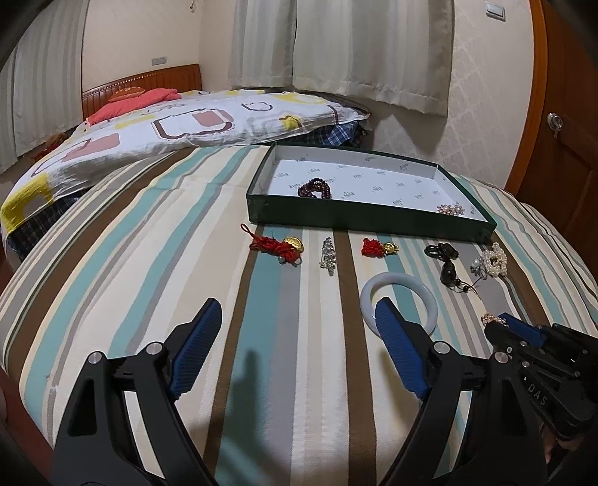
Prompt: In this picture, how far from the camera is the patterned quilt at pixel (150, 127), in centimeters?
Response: approximately 53.9 centimeters

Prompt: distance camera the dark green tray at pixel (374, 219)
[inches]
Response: approximately 9.4 inches

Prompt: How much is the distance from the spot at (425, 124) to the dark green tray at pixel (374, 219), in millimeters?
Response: approximately 874 millimeters

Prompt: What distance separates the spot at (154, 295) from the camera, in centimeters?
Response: approximately 16.4 centimeters

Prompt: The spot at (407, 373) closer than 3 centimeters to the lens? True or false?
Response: false

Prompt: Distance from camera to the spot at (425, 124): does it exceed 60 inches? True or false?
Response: false

